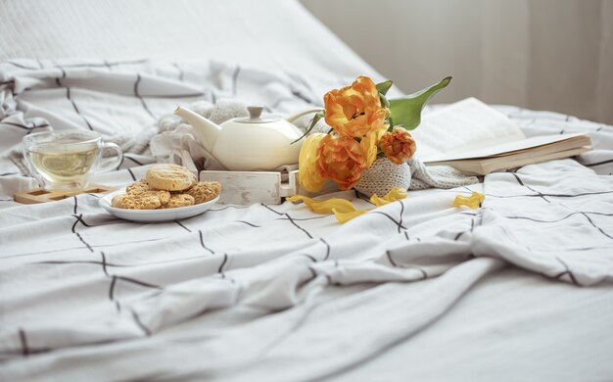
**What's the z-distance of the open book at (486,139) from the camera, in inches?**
60.6 inches

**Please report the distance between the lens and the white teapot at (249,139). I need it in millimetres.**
1323 millimetres

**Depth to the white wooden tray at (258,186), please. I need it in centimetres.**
130.9 centimetres

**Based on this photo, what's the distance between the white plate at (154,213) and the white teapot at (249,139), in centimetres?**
19.2 centimetres

